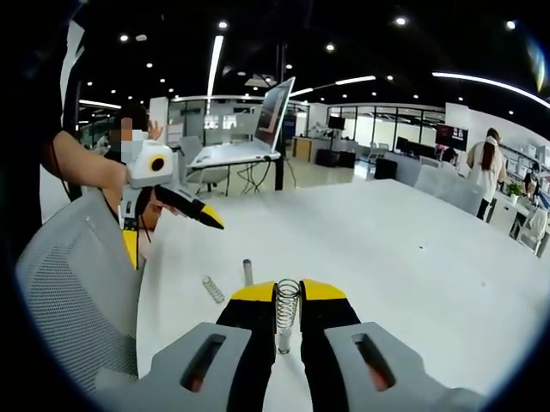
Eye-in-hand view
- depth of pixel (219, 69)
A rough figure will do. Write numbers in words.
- three hundred seventy-seven centimetres
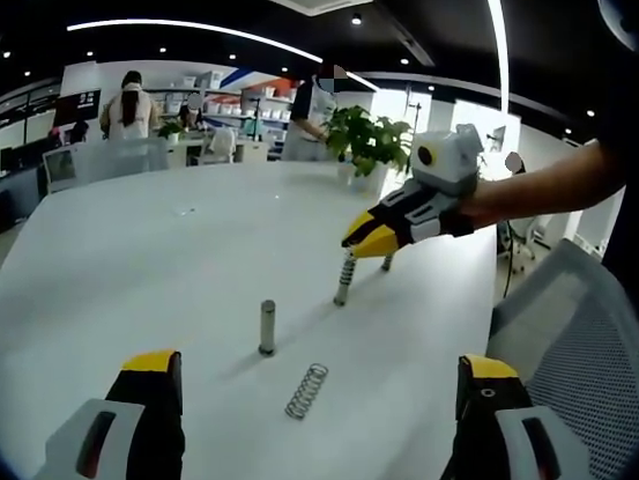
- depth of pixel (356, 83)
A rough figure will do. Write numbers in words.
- five hundred sixteen centimetres
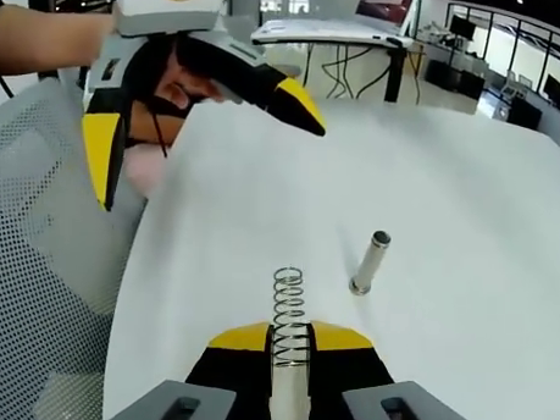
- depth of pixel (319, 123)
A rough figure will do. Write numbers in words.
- eighteen centimetres
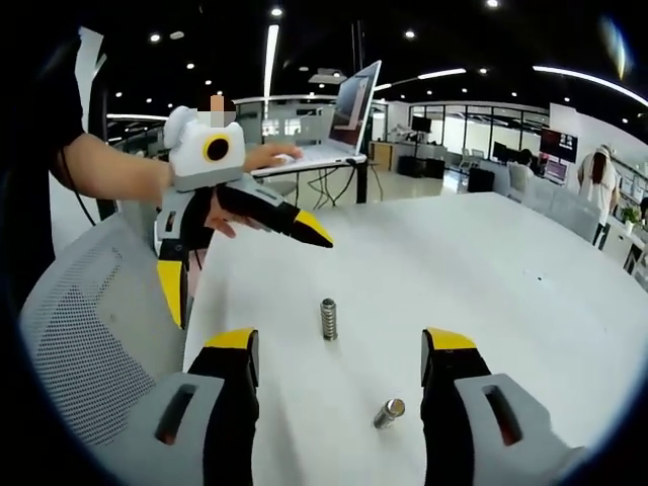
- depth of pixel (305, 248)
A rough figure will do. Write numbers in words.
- forty-one centimetres
